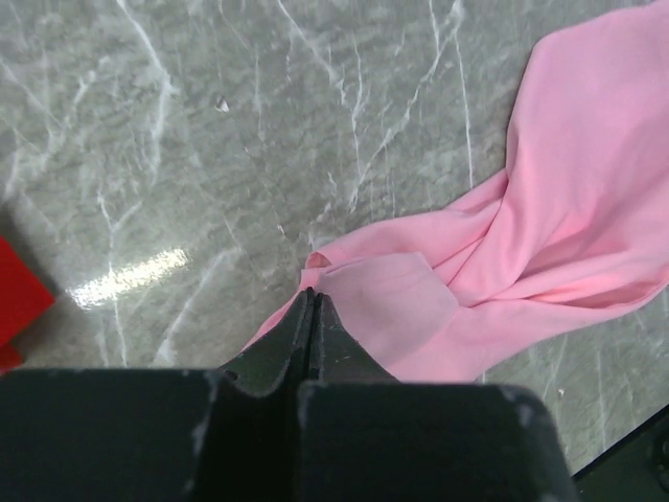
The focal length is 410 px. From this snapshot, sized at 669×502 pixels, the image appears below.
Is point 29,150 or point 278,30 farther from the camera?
point 278,30

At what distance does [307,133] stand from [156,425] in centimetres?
31.4

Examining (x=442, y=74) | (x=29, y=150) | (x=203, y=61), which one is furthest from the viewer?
(x=442, y=74)

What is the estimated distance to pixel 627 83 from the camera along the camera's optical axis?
396mm

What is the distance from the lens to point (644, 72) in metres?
0.402

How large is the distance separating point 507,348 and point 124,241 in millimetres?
308

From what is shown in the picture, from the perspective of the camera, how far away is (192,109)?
0.305m

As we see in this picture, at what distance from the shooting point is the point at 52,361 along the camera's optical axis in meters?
0.272

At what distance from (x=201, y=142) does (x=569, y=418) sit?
15.72 inches

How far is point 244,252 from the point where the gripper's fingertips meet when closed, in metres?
0.171

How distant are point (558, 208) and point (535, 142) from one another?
0.201 feet

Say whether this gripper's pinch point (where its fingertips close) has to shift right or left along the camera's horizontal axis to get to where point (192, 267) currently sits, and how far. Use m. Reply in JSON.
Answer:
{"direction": "left", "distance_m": 0.096}

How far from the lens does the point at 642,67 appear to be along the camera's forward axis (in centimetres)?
40.3

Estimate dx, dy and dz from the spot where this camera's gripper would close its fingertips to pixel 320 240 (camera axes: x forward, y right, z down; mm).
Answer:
(174, -4, -28)

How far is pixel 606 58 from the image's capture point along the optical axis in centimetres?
39.5

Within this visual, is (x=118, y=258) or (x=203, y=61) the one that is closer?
(x=118, y=258)

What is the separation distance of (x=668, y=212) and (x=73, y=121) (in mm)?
489

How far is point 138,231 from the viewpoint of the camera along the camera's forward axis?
290mm

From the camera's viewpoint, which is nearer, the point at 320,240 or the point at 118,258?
the point at 118,258

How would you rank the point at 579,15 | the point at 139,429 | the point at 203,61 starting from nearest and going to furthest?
the point at 139,429 < the point at 203,61 < the point at 579,15

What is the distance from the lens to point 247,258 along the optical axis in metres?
0.309

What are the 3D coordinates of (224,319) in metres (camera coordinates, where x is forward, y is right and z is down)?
(0.302, -0.080, 0.049)

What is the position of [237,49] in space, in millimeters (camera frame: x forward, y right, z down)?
(316, -74, -158)

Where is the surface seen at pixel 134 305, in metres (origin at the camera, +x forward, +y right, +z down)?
(0.287, -0.140, 0.037)

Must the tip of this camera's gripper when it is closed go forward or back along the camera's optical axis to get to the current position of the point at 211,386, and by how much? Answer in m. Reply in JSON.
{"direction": "back", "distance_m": 0.113}

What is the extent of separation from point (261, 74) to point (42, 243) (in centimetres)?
19.9

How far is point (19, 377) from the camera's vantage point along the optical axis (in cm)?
3.4
